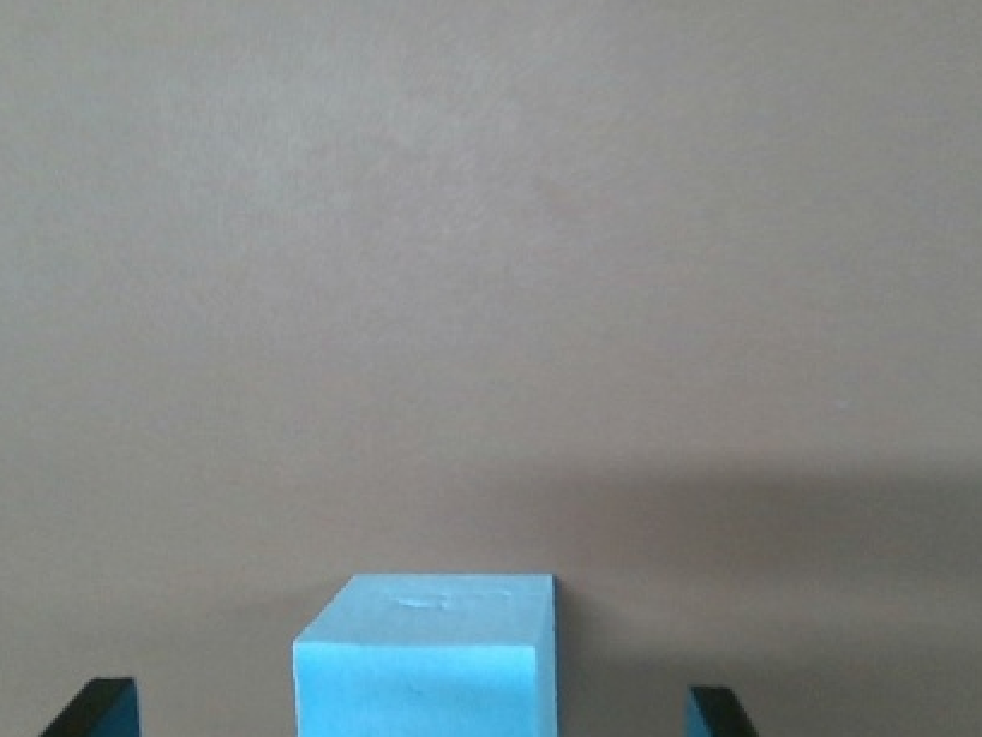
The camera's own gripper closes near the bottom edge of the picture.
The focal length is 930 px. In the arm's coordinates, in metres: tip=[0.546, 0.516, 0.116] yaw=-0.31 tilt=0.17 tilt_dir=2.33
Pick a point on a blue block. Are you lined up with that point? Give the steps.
Blue block: pixel (426, 723)
Spot straight below the gripper: (501, 551)
Offset right in the picture ≈ -0.009 m
Offset up in the picture ≈ -0.024 m
Picture right, in the arm's axes = (cos(yaw), sin(yaw)) = (cos(-0.31), sin(-0.31)) = (0.952, -0.305)
Picture up, in the arm's axes = (-sin(yaw), cos(yaw)) = (0.305, 0.952)
Move = offset right * picture right + offset up * picture up = -0.009 * (0.952, -0.305) + (-0.024) * (0.305, 0.952) = (-0.016, -0.020) m
Goal = tip + move = (0.546, 0.516) + (-0.016, -0.020) = (0.530, 0.496) m
Length of the move = sqrt((-0.016)^2 + (-0.020)^2) = 0.026 m
Lined up (within 0.02 m)? 0.026 >= 0.02, so no
